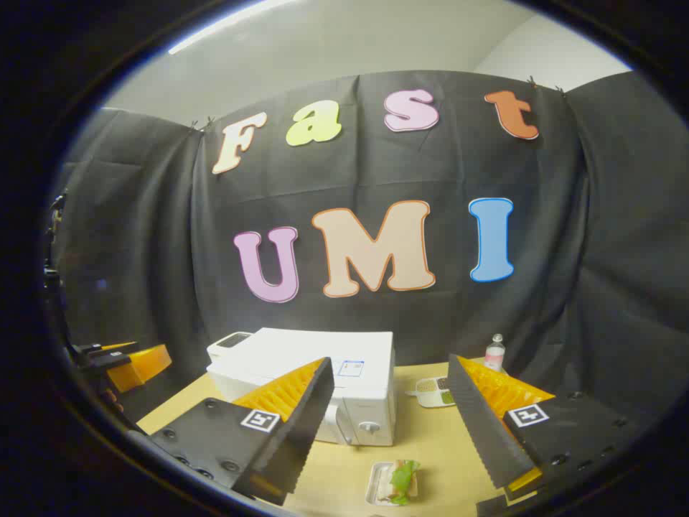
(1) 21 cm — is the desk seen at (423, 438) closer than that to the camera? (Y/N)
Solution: N.
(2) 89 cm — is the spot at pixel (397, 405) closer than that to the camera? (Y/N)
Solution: Y.
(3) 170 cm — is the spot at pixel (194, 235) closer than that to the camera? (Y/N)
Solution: Y.
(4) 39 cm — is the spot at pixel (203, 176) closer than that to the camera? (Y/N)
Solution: N.
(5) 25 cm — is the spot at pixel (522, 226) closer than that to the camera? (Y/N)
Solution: N.
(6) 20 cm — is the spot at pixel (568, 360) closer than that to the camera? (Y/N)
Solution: N.
